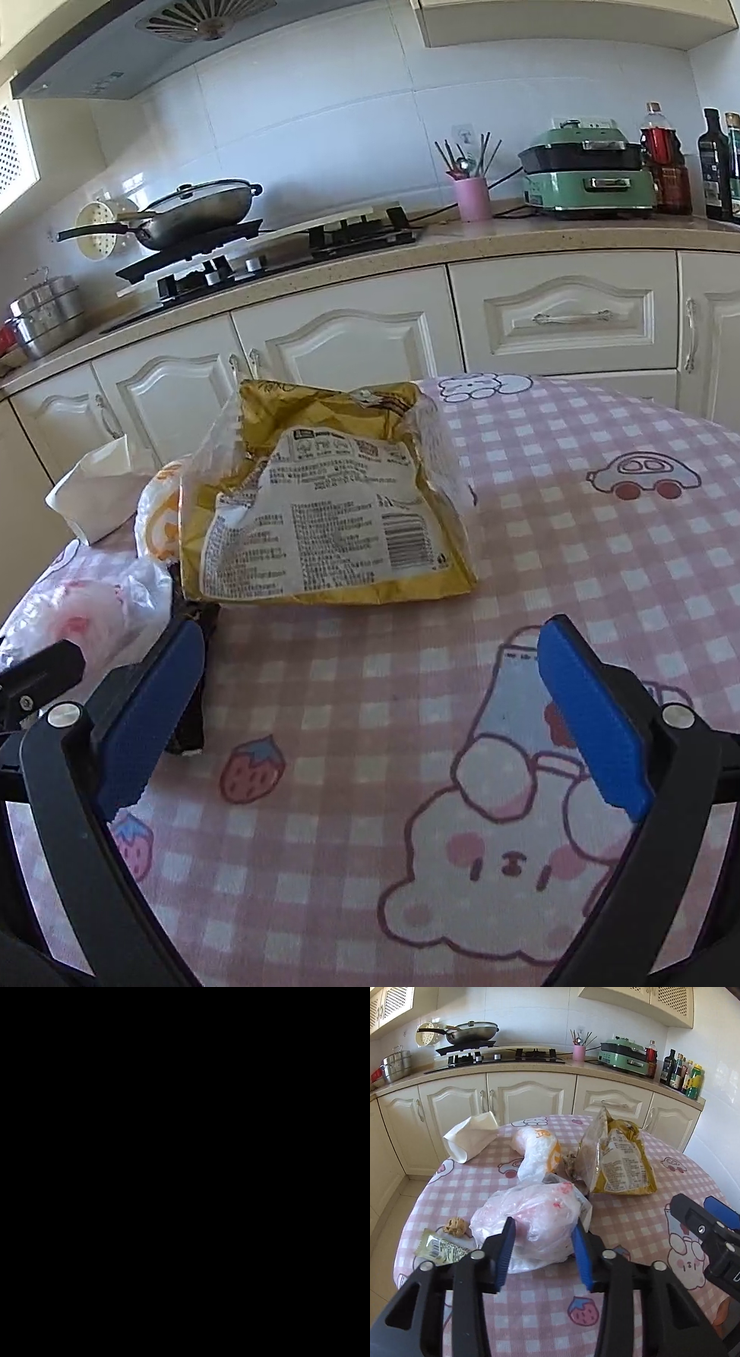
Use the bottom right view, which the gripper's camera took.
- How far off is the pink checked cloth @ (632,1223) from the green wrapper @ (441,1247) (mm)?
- Somewhere around 225 mm.
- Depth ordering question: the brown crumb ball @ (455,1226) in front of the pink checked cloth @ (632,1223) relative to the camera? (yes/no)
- Yes
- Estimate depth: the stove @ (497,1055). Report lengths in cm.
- Roughly 69.2 cm from the viewpoint.
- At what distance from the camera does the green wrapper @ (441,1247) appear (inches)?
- Maybe 5.7 in.
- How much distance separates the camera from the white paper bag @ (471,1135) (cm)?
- Looks like 23.0 cm.
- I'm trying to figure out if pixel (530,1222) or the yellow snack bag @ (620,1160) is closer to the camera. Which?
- Looks like pixel (530,1222).
